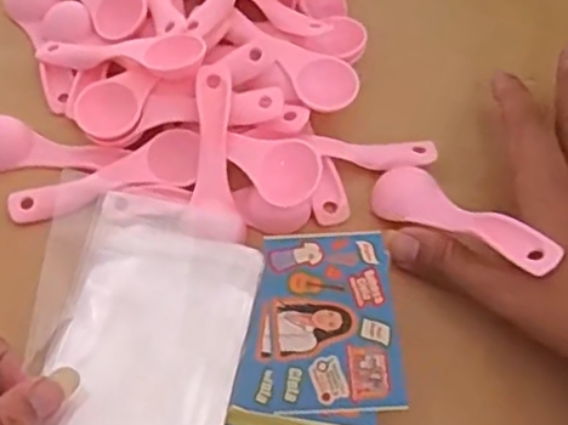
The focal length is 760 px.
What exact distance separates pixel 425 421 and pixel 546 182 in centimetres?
13.1

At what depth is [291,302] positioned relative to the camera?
0.37 meters

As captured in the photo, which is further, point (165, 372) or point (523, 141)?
point (523, 141)

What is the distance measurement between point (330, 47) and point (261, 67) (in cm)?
4.6

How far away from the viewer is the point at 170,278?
0.37 metres

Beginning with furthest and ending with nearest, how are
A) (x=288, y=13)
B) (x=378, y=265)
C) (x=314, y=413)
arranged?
1. (x=288, y=13)
2. (x=378, y=265)
3. (x=314, y=413)

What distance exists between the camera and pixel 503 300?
1.163 feet

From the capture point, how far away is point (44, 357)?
35.6 centimetres

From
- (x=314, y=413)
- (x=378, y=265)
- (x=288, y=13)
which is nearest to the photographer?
(x=314, y=413)

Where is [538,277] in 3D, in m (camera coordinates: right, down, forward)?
(0.115, 0.029, 0.349)

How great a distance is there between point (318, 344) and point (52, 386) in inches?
4.78

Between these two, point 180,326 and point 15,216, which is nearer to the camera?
point 180,326

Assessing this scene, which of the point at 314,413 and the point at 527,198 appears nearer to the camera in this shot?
the point at 314,413

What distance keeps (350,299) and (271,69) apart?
0.15 meters

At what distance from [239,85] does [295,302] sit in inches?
5.32

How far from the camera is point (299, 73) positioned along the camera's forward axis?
1.434 feet

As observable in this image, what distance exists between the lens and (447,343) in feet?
1.25

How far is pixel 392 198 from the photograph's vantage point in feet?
1.37

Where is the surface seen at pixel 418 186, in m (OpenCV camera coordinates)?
(0.073, -0.014, 0.418)

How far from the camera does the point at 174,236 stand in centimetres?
37.9

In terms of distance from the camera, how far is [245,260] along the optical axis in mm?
375

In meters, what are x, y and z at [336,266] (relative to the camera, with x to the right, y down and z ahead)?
(0.026, 0.027, 0.378)
